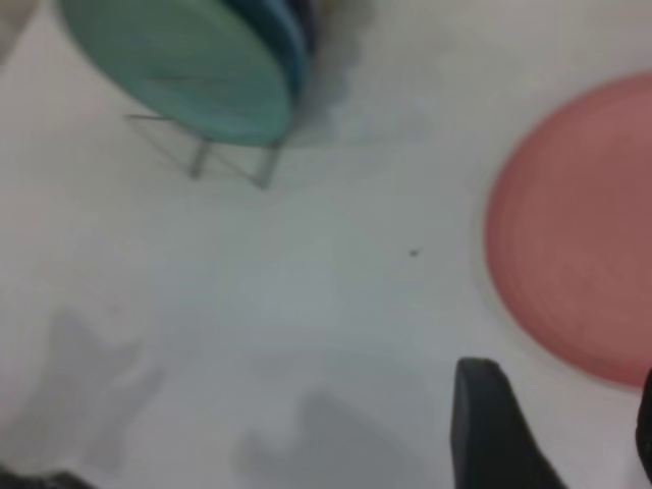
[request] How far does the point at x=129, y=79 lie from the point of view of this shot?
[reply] about 52.0 cm
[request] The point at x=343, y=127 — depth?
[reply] about 50.8 cm
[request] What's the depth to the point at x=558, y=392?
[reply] about 35.4 cm
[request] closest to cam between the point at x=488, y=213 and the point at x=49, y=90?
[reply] the point at x=488, y=213
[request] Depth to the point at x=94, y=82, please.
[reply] about 70.8 cm
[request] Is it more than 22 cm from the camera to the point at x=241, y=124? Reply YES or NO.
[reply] YES
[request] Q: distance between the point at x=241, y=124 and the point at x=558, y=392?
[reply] about 31.9 cm
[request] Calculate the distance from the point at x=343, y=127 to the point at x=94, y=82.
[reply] about 35.2 cm
